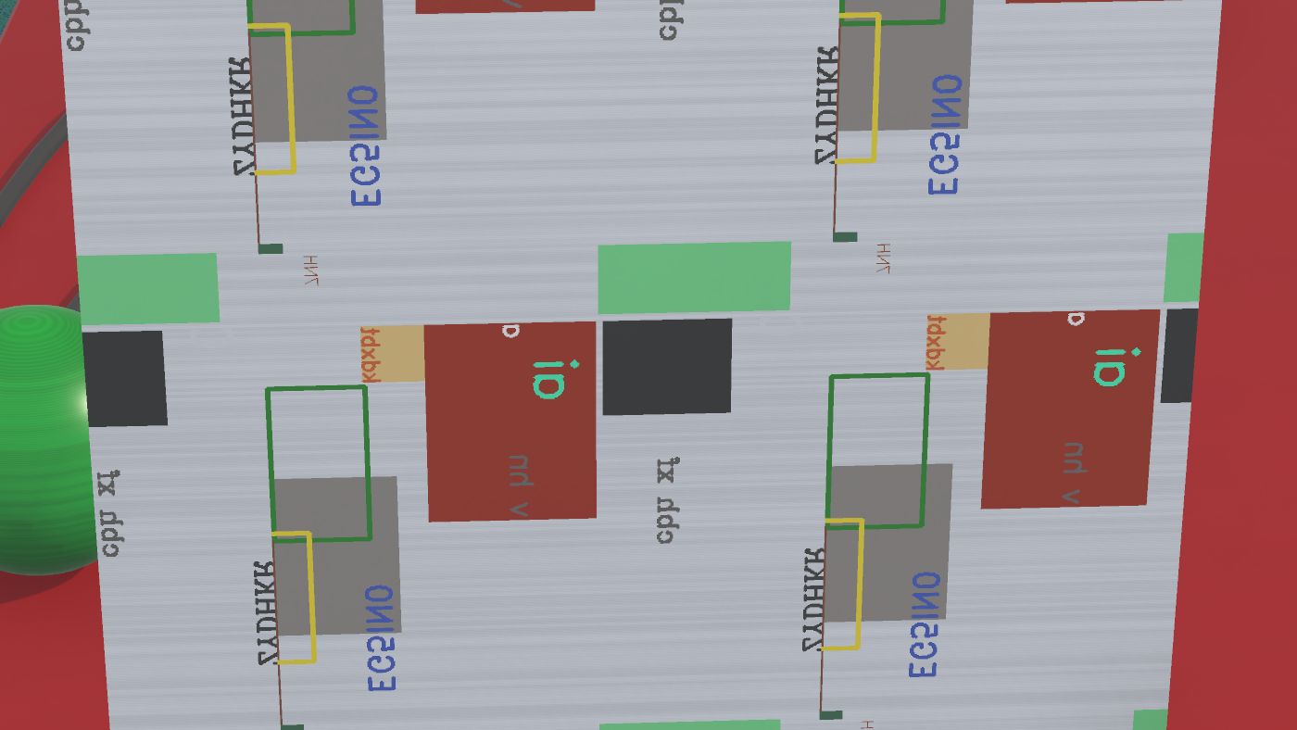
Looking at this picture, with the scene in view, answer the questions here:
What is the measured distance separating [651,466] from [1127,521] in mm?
90

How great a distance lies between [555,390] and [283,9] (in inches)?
3.51

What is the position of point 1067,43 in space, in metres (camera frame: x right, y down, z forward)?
(0.073, -0.056, 0.727)

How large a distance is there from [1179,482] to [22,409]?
336mm

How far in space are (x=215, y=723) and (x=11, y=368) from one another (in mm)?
236

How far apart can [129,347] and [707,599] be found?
0.118 metres

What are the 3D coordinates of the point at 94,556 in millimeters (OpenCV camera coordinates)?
(-136, 47, 1022)

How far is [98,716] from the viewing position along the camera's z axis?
98.2cm

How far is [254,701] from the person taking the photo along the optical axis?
30.86 inches

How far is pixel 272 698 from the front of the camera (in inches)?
30.85

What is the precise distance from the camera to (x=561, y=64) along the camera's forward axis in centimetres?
72.4

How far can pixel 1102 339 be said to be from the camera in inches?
29.74

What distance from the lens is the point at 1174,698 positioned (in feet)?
3.251

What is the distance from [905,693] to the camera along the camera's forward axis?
79.1 centimetres

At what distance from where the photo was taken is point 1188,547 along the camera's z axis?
105.1cm

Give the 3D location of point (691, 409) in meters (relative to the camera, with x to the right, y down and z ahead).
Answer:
(0.008, 0.008, 0.758)

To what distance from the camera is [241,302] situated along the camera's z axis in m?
0.743

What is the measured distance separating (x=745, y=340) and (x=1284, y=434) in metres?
0.381
